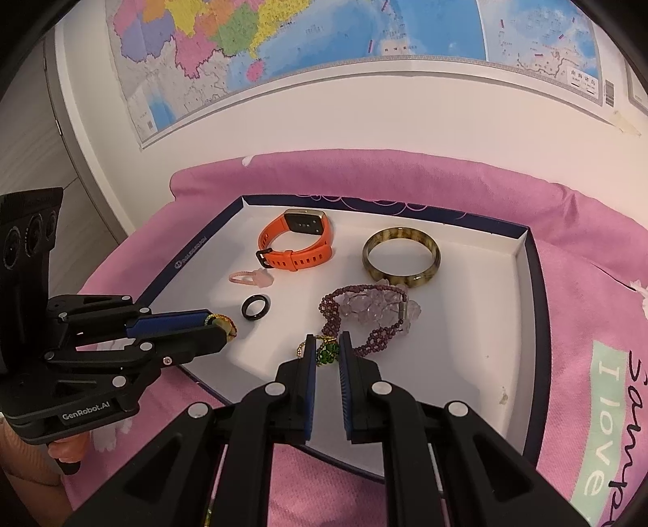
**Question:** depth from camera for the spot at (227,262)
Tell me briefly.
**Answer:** Relative to the camera, the spot at (227,262) sits at a depth of 23.5 cm.

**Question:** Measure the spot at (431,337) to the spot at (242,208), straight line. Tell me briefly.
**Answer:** The spot at (431,337) and the spot at (242,208) sit about 24.5 cm from each other.

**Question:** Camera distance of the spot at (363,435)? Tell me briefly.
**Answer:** In camera coordinates, the spot at (363,435) has a depth of 6.6 cm.

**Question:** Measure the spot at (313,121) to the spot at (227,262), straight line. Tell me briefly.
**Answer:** The spot at (227,262) lies at a distance from the spot at (313,121) of about 20.4 cm.

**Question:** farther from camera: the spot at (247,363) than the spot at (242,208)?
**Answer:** no

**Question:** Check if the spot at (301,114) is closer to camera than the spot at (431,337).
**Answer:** no

